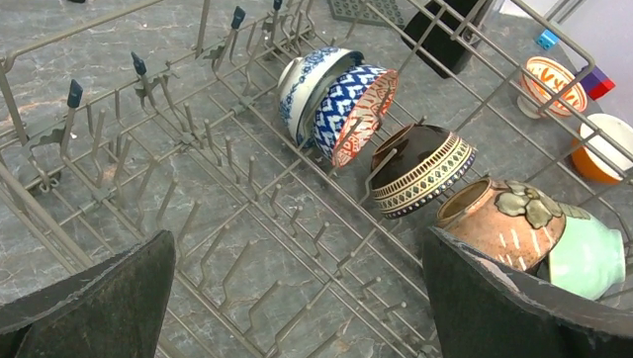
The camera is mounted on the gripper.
the spot at 463,164 depth estimate - 0.397 metres
3D distance between the spot at 34,252 and the spot at 463,164 - 0.390 metres
the spot at 354,352 compared to the spot at 228,105, nearer - the spot at 354,352
Euclidean distance the spot at 492,300 to the spot at 228,105 - 0.460 metres
the spot at 112,195 range from camera - 0.406 metres
the spot at 492,300 range from camera - 0.095 metres
straight-line distance the spot at 112,195 to the spot at 287,104 - 0.193 metres
